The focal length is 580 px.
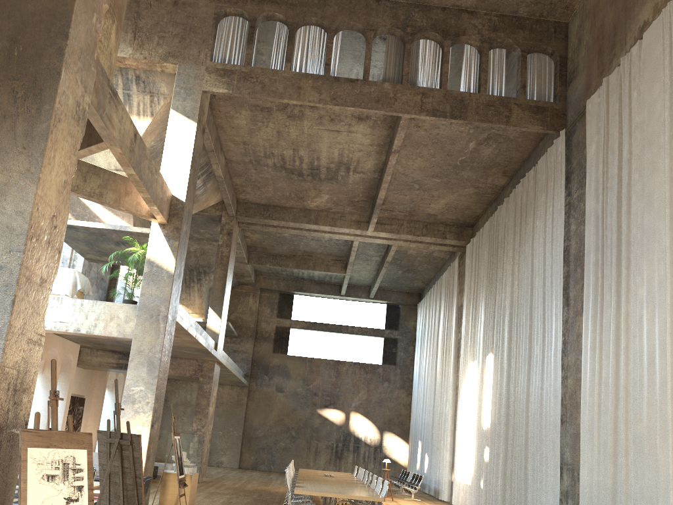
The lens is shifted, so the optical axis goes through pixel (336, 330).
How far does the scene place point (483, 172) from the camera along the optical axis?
52.6ft

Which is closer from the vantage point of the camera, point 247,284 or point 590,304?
point 590,304

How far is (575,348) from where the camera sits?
1115 centimetres

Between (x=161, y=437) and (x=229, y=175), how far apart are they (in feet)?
47.2

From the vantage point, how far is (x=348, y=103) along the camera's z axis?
12.6 m

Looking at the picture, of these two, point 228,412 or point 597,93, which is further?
point 228,412

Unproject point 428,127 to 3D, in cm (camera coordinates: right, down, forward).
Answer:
(225, -494, 1408)

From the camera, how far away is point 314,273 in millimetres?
27268

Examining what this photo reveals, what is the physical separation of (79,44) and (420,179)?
41.5 ft

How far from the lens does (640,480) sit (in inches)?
326

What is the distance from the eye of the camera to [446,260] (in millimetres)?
23606

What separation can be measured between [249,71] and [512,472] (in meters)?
10.7

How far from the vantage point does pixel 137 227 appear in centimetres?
1397

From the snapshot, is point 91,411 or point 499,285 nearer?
point 499,285

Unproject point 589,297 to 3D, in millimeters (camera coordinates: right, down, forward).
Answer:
(4585, -599, 10453)

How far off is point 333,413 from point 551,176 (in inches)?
690

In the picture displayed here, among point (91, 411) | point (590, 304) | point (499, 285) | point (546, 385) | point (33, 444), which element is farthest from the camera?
point (91, 411)

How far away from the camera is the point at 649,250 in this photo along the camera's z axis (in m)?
8.62

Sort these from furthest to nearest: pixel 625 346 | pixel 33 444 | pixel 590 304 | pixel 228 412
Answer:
1. pixel 228 412
2. pixel 590 304
3. pixel 625 346
4. pixel 33 444

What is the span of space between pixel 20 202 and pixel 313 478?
1041cm

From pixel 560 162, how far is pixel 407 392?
680 inches

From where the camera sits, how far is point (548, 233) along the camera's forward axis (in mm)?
12607

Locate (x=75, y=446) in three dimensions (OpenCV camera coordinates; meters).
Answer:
(-2.15, 0.95, 4.76)
